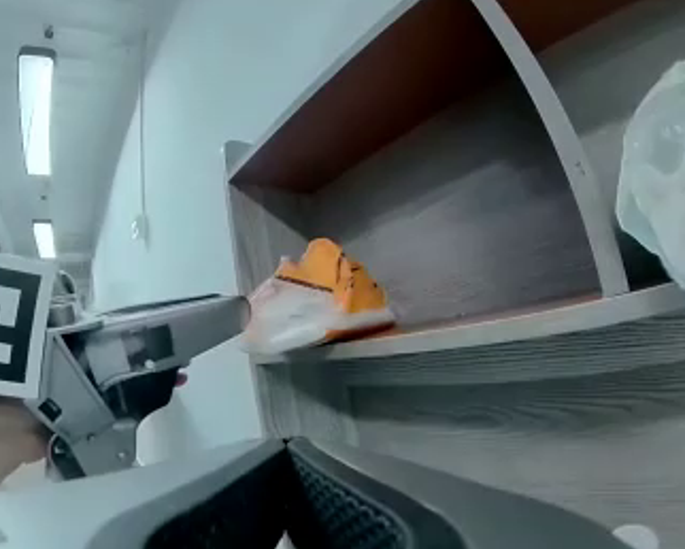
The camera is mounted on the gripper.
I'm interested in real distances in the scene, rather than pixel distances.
Measure the straight-line distance from the spot at [522, 350] to the spot at [69, 398]. A rough figure will do. 0.32 m
The spot at [69, 398] is how far from the camera? A rough figure will do. 0.11 m
Need depth of the spot at [254, 360] from the camera. A rough figure will do. 0.32 m
What's the camera depth reading for the spot at [522, 350]? A rough figure will do. 0.26 m
